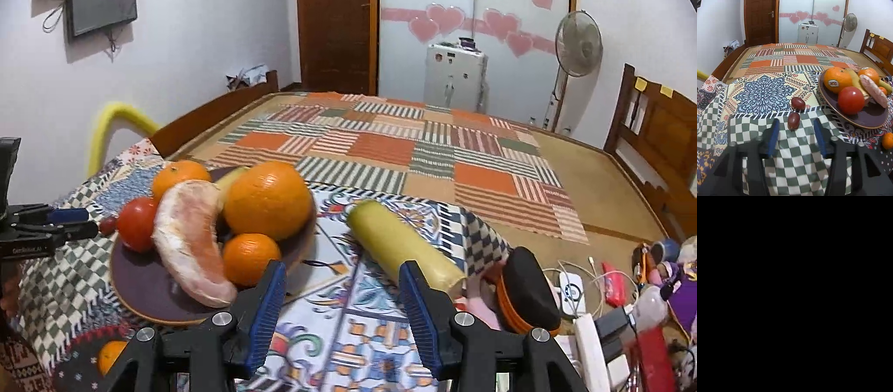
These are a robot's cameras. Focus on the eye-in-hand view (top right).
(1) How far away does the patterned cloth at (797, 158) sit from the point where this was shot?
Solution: roughly 10.9 cm
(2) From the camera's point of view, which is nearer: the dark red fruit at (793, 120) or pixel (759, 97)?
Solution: the dark red fruit at (793, 120)
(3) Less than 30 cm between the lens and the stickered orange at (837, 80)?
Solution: yes
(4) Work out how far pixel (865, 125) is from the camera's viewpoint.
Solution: roughly 11.6 cm
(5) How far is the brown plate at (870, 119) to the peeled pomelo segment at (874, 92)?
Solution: roughly 5.3 cm
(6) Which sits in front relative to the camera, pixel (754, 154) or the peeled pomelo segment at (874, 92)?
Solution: pixel (754, 154)
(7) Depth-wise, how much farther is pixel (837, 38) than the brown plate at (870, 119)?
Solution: roughly 158.7 cm
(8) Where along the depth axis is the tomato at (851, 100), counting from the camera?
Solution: roughly 12.4 cm
